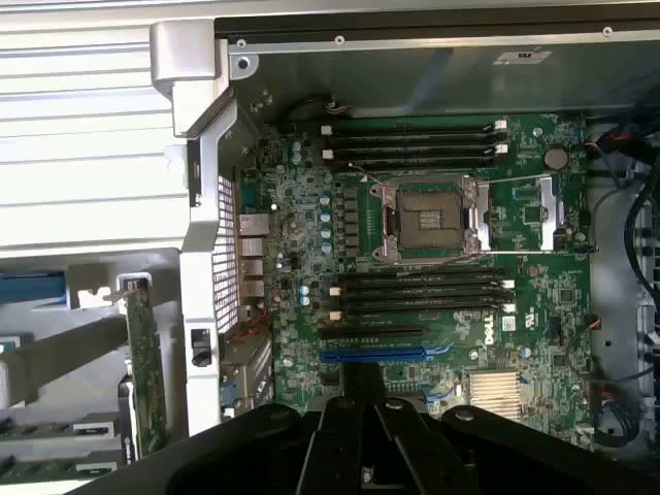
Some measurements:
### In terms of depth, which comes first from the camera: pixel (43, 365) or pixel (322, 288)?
pixel (43, 365)

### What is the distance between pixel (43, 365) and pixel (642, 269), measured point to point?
approximately 48.2 cm

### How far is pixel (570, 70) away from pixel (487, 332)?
approximately 21.4 cm

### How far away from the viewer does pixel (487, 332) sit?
approximately 35.8 cm

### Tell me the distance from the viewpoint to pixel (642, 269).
approximately 35.6 cm

